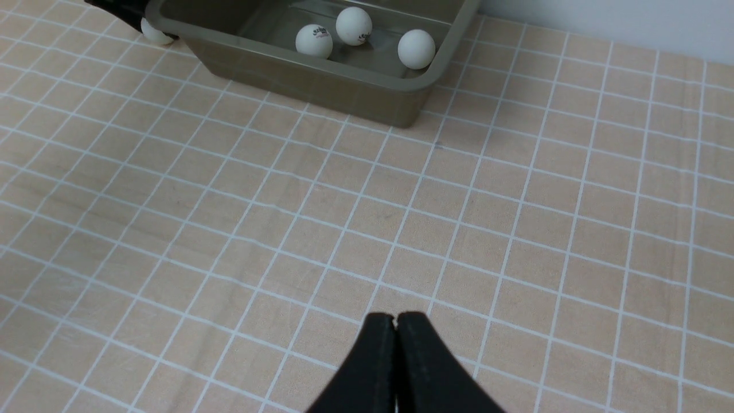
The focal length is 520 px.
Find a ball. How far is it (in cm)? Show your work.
Location: (416, 46)
Opposite edges: (416, 29), (416, 69)
Size in pixels = 69 - 29 = 40 px
Actual size ~ 4.0 cm
Distance = focal length * actual size / size in pixels = 520 * 4.0 / 40 = 52.0 cm
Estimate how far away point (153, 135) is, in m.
0.540
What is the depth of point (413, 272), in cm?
44.3
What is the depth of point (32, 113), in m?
0.565
